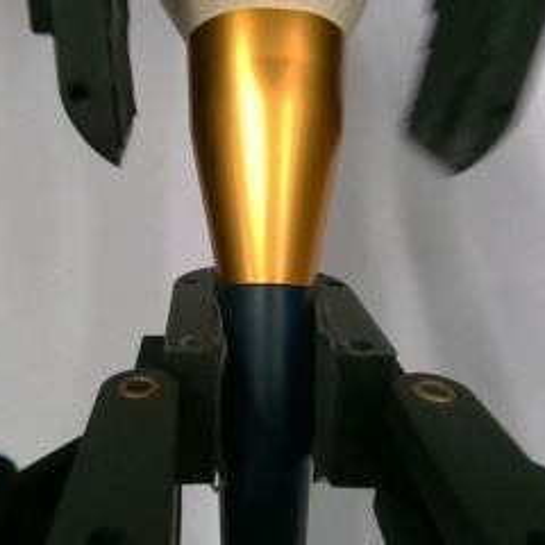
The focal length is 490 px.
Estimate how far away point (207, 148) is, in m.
0.08
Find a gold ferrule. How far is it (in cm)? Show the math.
Location: (264, 51)
Endpoints: (194, 147), (337, 147)
Size in pixels = 337 - 194 = 143 px
Actual size: about 2.4 cm
Depth = focal length * actual size / size in pixels = 490 * 2.4 / 143 = 8.2 cm
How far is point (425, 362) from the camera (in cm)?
16.6
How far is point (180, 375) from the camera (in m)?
0.07
